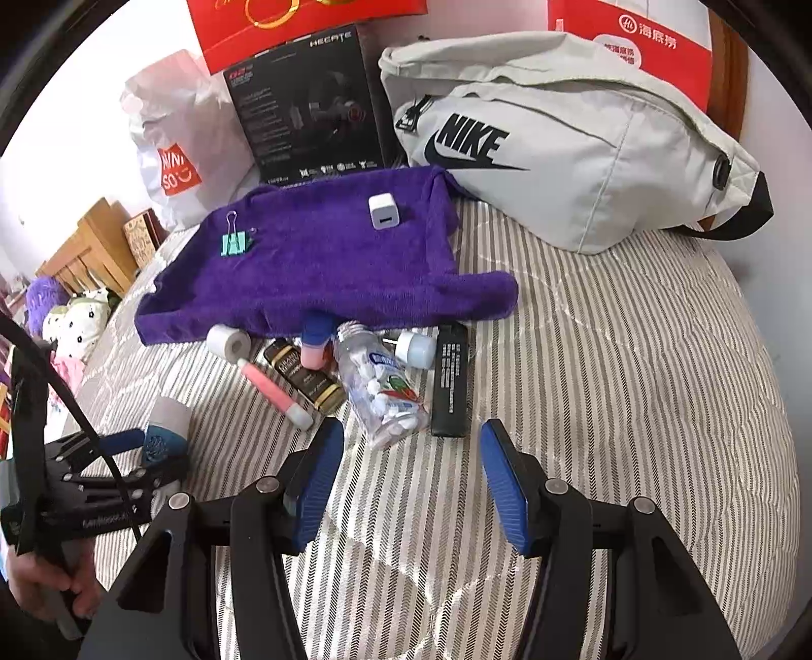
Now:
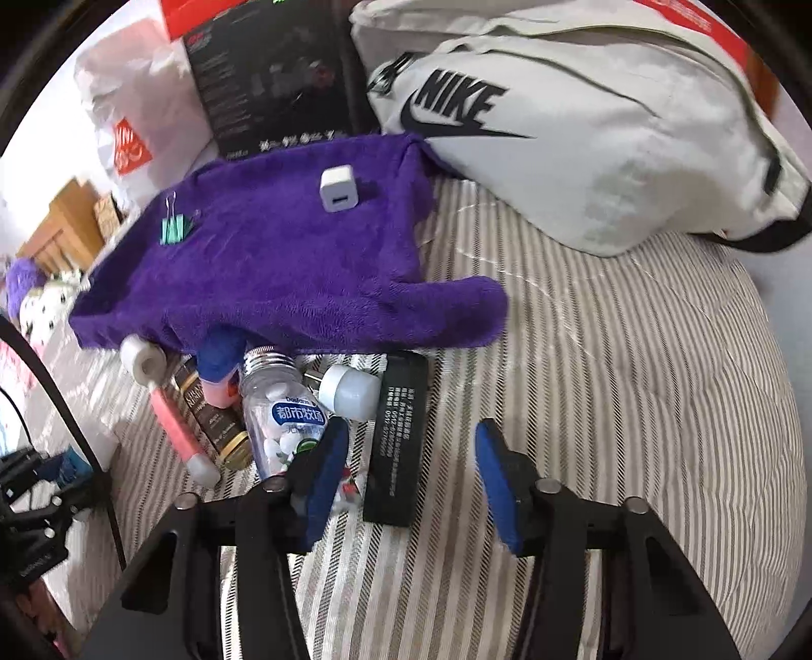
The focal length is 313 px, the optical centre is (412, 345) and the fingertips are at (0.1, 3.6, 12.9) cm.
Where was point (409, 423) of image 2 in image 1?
[458, 365]
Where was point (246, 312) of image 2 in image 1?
[337, 299]
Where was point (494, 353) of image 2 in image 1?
[511, 323]
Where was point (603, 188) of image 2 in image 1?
[581, 204]
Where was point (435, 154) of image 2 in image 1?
[456, 182]
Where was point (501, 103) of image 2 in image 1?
[505, 143]
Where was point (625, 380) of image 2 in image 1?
[606, 338]
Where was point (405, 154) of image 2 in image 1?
[434, 183]
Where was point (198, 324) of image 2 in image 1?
[292, 310]
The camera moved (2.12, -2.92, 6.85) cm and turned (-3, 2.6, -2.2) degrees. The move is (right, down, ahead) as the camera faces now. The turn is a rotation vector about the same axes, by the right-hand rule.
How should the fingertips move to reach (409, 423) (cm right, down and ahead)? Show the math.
Match in image 1: (458, 365)
Lens distortion: small
Without the rotation = (458, 365) rotated by (3, -2.6, 2.2) degrees = (443, 350)
Shift in y = 350 − 423 = -73 px
Pixels from centre = 350 − 345 = 5 px
Depth = (focal length × move down − pixels from centre × move ahead) ÷ shift = (313 × (-2.92) − 5 × 6.85) ÷ (-73) = (-913.96 − 34.25) ÷ (-73) = -948.21 ÷ (-73) = 13.0 cm
Right of the camera = (x − centre x) × depth ÷ focal length = (409 − 412) × 13.0 ÷ 313 = -0.1 cm
Down from the camera = (y − centre y) × depth ÷ focal length = (423 − 345) × 13.0 ÷ 313 = 3.2 cm
Offset = (right, down, depth) − fingertips = (-0.1, 3.2, 13.0) − (0.1, 3.6, 12.9) = (-0.2, -0.4, 0.1) cm
Between the fingers? yes
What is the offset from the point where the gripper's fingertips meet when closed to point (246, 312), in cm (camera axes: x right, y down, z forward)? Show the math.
Match in image 1: (337, 299)
Lens distortion: too large to triangulate
Depth by eye ≈ 13.5 cm
Right of the camera ≈ -8.0 cm
Down from the camera ≈ -1.6 cm
Offset = (right, down, depth) − fingertips = (-8.0, -1.6, 13.5) − (0.1, 3.6, 12.9) = (-8.1, -5.2, 0.6) cm
Between the fingers? no
